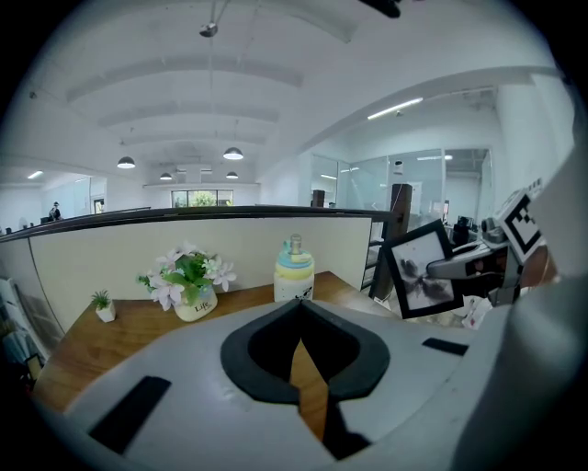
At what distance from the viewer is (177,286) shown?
8.85 inches

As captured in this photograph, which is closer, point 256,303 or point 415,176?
point 256,303

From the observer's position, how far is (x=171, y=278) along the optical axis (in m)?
0.223

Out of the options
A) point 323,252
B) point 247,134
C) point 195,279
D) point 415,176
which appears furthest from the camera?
point 247,134

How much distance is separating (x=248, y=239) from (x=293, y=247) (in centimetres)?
16.3

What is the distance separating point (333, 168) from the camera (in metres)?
3.671

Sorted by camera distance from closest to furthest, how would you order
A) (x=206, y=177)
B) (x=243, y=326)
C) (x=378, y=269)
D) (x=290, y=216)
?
(x=243, y=326), (x=290, y=216), (x=378, y=269), (x=206, y=177)

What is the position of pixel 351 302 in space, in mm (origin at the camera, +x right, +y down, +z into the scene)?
(177, 228, 410)

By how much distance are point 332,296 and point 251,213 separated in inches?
15.18

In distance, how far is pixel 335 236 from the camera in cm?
60.6

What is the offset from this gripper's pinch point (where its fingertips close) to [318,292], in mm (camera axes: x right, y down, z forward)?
(66, 157, 355)

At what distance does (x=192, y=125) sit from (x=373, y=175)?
16.908ft

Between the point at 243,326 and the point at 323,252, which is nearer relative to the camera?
the point at 243,326

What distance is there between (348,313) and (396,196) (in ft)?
4.562

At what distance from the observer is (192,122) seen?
2.597 m

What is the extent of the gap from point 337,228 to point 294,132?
113.89 inches

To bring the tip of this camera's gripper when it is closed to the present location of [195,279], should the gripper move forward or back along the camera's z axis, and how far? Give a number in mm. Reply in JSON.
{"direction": "forward", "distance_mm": 168}

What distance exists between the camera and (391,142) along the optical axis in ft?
8.397

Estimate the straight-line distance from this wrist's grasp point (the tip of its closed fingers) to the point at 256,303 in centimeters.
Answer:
35.3

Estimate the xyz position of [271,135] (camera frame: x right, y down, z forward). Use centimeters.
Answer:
(-77.3, -290.7, 362.6)

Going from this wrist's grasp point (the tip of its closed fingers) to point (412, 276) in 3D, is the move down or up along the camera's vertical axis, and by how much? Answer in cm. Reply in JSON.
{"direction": "down", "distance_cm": 2.5}

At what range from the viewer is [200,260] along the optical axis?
30.1 centimetres

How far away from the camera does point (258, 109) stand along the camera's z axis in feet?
8.738

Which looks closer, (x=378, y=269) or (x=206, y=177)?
(x=378, y=269)

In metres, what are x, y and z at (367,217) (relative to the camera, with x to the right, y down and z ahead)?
(0.379, -0.081, 0.696)

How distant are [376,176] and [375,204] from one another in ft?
2.489

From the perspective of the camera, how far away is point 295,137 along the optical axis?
255.7cm
